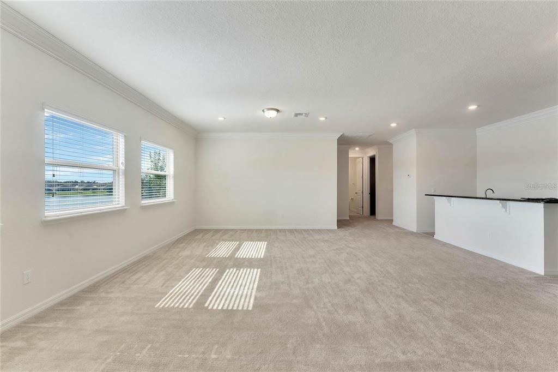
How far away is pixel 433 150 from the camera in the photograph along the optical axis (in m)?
5.66

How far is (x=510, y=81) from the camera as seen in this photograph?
2.98 m

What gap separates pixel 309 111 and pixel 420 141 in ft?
11.1

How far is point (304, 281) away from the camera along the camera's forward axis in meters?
2.76

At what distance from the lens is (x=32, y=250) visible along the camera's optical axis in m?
2.03

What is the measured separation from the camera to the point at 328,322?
1915 millimetres

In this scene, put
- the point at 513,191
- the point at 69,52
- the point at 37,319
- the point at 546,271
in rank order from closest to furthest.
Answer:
the point at 37,319 → the point at 69,52 → the point at 546,271 → the point at 513,191

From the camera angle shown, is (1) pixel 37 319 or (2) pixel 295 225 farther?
(2) pixel 295 225

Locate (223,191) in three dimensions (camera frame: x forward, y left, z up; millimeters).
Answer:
(6121, 1537, -144)

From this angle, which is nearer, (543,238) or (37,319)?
(37,319)

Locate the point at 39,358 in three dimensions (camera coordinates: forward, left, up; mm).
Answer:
(1513, 1645, -1184)

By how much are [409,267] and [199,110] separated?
4414mm

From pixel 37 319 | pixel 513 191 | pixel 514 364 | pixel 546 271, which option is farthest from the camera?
pixel 513 191

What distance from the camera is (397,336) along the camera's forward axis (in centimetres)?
173

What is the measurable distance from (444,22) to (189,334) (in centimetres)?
337

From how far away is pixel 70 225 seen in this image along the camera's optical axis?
94.9 inches

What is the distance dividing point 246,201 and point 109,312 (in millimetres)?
4207

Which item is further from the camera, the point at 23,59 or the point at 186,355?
the point at 23,59

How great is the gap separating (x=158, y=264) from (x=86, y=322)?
1.45 metres

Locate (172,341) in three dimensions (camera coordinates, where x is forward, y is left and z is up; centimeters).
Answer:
(169, 82, -119)

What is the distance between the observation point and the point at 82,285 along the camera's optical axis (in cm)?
252

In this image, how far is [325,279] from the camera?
2838 millimetres

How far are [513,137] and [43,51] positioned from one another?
7.92 metres
